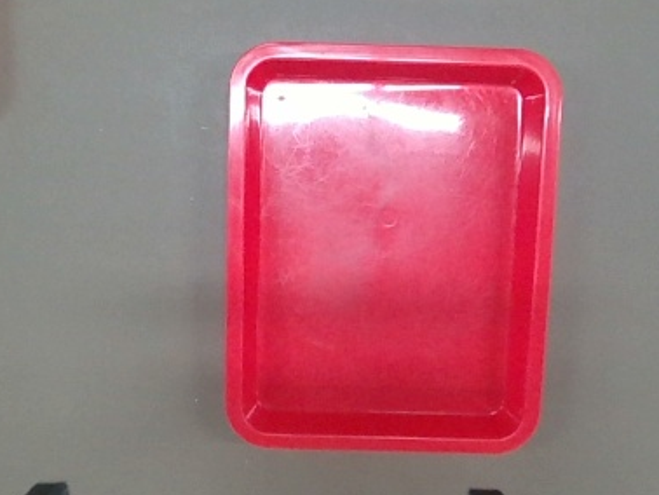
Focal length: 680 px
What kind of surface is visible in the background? A plain grey surface
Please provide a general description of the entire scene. The photo shows an empty red rectangular tray with rounded corners, seen from above on a plain grey surface. Bright light reflects off its glossy interior, which shows some scratches. Small dark shapes, probably parts of the gripper, are visible at the bottom edge of the photo.
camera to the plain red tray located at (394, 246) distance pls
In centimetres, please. ~57.6 centimeters
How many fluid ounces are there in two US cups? There are 16 US fluid ounces in two US cups.
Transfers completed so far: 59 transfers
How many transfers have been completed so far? So far, 59 transfers have been completed.
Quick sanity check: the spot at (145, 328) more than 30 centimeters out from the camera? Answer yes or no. yes
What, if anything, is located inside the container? There is nothing inside the container.
